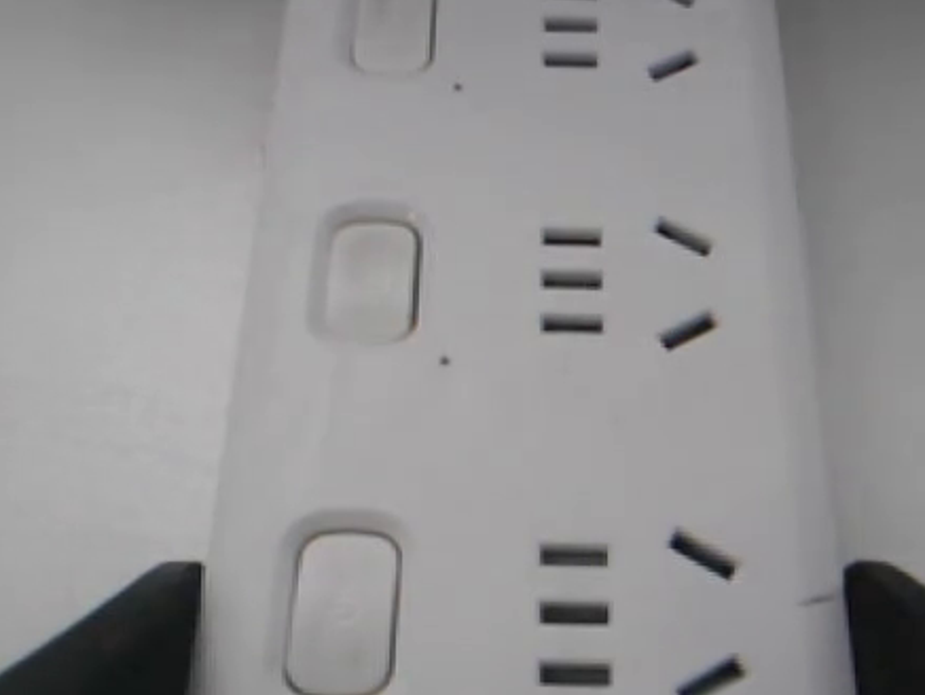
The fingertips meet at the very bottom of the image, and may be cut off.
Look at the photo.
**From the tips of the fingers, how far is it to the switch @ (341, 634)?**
2.4 cm

